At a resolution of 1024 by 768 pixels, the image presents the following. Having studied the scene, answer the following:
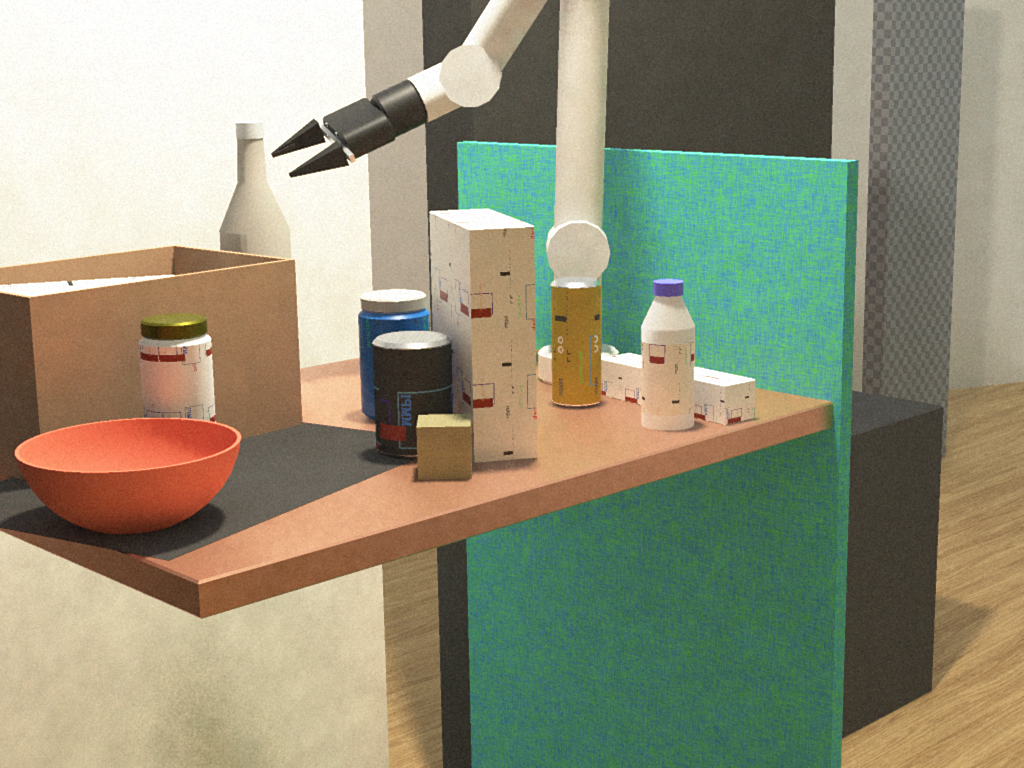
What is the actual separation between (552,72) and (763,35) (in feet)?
1.716

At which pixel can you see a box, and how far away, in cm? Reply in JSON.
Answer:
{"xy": [488, 326], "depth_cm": 145.2}

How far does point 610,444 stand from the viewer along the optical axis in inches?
60.47

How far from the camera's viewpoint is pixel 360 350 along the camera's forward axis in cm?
164.5

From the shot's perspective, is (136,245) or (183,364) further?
(136,245)

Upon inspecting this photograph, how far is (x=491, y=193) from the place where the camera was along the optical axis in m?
2.029

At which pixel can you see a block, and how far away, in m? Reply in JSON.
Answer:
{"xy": [444, 446], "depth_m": 1.418}

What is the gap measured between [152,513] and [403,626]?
230.2 cm

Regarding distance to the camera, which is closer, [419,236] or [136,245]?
[136,245]

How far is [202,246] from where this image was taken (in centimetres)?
206.0

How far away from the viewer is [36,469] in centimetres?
123.6

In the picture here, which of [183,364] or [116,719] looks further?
[116,719]

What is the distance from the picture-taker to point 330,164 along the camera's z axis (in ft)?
5.783

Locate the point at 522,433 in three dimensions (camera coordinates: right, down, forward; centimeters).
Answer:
(1.0, 4.6, 148.1)

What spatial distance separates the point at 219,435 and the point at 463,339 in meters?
0.252

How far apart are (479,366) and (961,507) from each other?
3141 mm

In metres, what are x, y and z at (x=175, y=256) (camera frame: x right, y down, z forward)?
(-0.364, -0.138, 1.726)

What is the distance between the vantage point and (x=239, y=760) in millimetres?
2219

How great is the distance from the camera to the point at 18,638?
1955 millimetres
